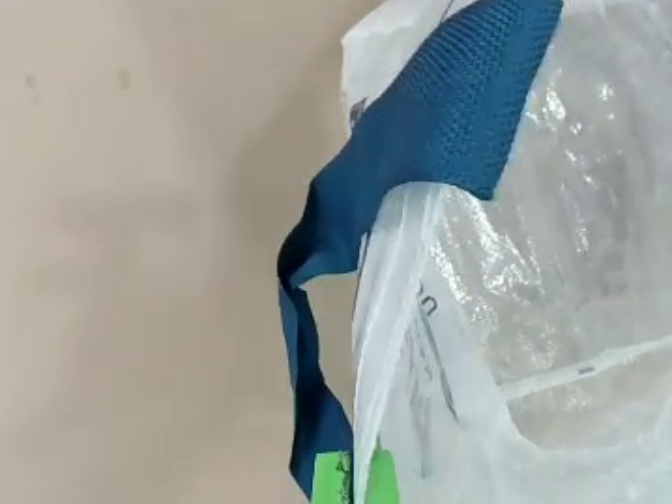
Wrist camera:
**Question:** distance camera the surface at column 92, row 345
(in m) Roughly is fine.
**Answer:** Maybe 0.38 m.

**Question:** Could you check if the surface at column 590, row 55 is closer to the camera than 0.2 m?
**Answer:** No.

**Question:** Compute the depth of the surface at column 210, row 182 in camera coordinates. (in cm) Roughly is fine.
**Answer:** I'd estimate 39 cm.

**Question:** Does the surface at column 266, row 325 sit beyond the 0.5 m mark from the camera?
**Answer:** No.

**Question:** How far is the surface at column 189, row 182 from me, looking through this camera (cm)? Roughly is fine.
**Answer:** Estimated at 38 cm.

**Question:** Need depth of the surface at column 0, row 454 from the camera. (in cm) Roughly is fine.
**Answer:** Roughly 37 cm.

